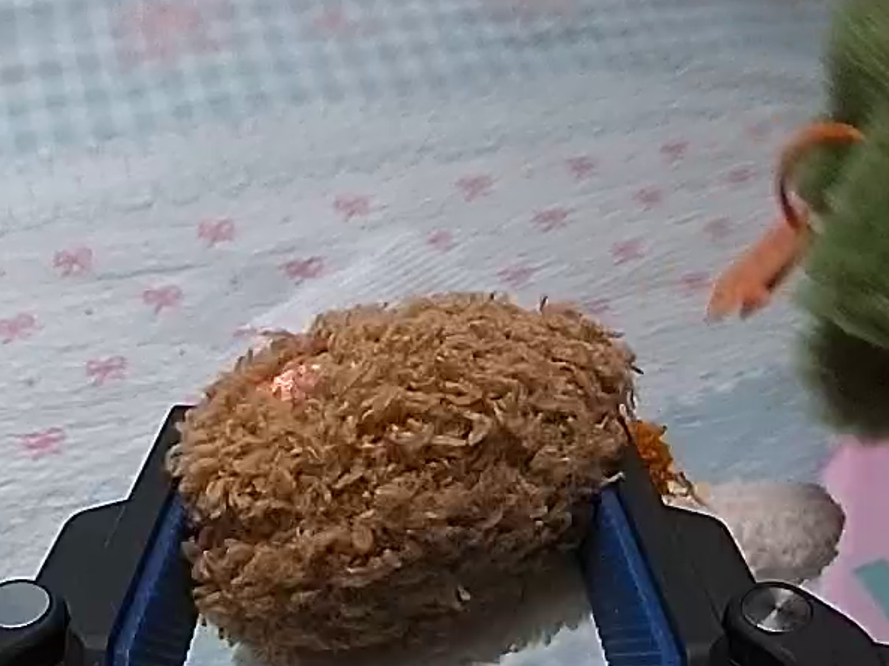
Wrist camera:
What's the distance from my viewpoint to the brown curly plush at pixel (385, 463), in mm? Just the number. 95
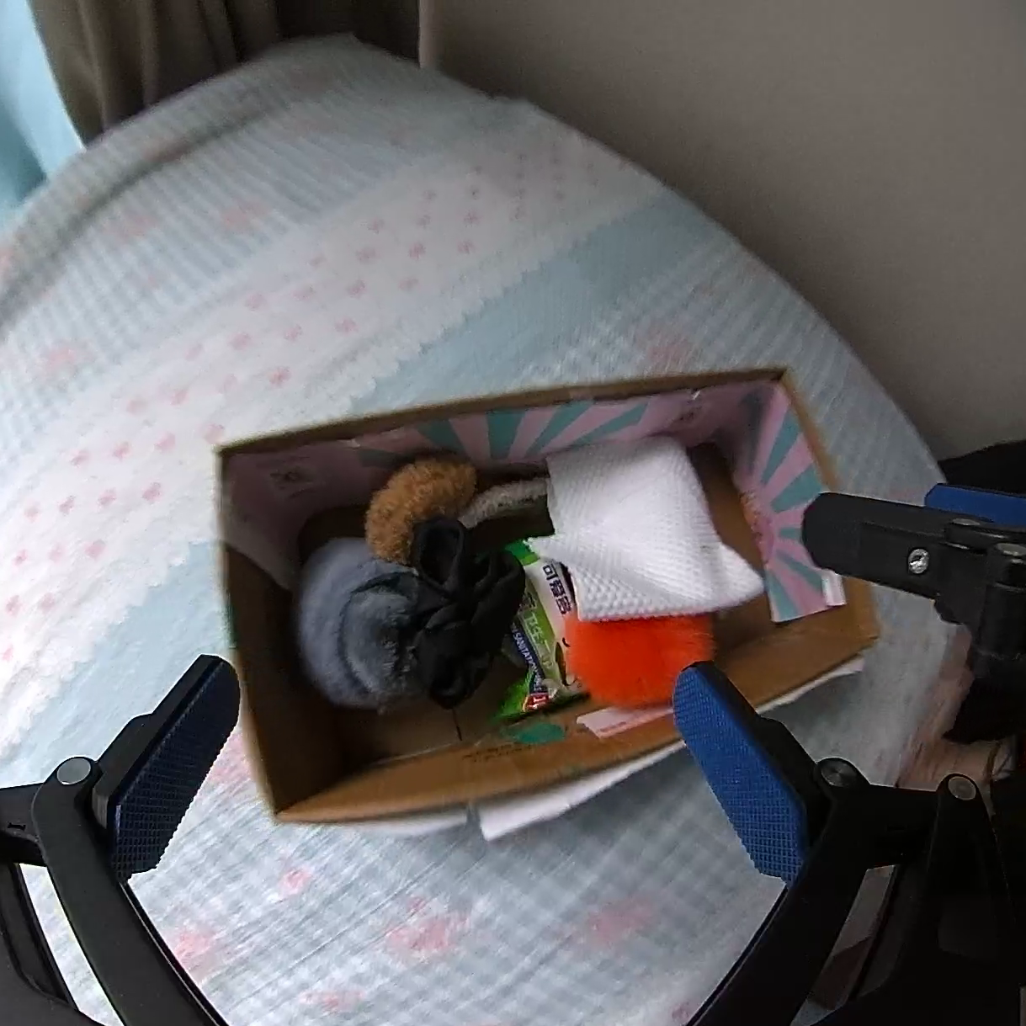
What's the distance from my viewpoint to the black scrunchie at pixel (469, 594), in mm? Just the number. 239
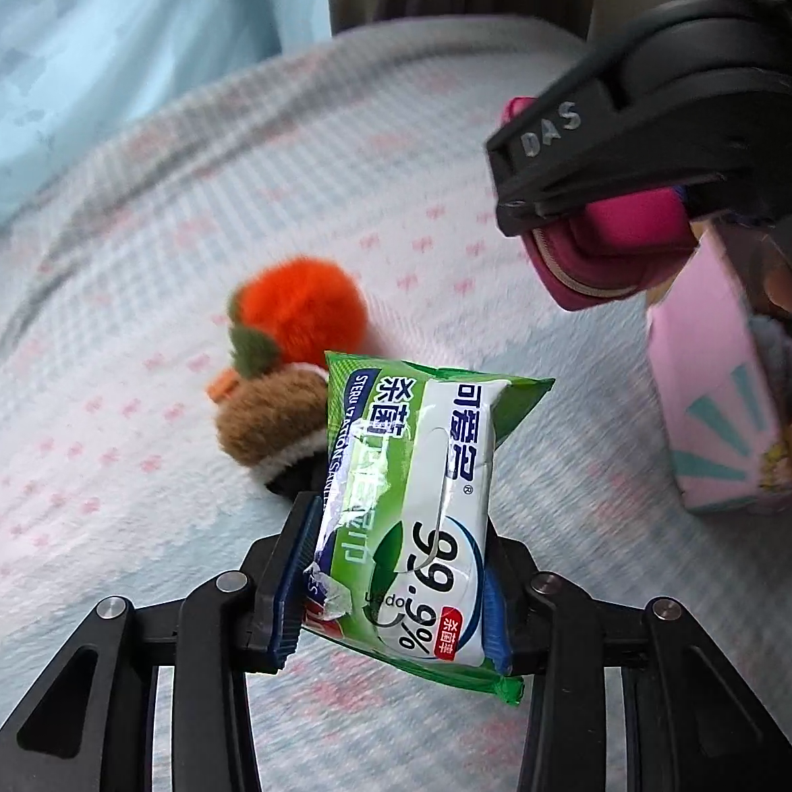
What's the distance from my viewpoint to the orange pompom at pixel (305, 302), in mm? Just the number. 211
